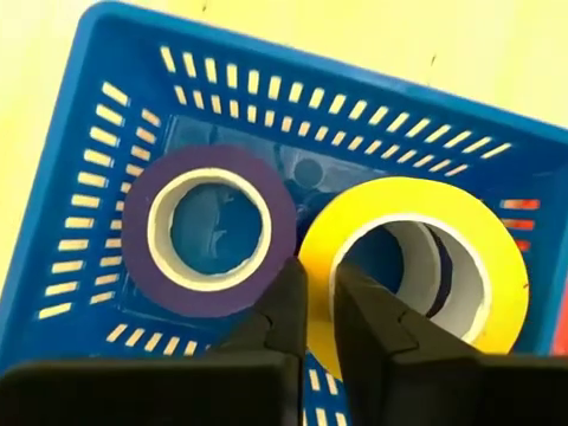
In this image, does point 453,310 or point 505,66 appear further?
point 505,66

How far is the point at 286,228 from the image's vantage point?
136 millimetres

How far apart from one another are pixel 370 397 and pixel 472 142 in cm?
9.2

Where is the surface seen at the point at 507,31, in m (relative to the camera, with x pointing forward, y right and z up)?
(0.171, 0.101, 0.082)

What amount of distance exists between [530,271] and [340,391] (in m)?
0.07

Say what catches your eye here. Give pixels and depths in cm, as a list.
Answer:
- purple roll [208,231]: 15.9 cm

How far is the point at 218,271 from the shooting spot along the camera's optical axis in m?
0.16

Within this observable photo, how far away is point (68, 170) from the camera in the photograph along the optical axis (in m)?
0.11

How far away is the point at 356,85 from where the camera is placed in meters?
0.11

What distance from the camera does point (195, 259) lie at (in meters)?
0.16

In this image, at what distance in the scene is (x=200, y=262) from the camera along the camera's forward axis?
158mm

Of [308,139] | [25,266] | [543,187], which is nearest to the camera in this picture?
[25,266]

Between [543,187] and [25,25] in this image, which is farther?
[25,25]

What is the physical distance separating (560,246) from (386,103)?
67mm

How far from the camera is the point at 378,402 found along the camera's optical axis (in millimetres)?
67

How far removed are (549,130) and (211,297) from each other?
119mm

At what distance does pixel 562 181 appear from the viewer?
11.8 centimetres

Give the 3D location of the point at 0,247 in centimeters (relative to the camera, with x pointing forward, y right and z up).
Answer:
(15.5, -11.5, -1.4)
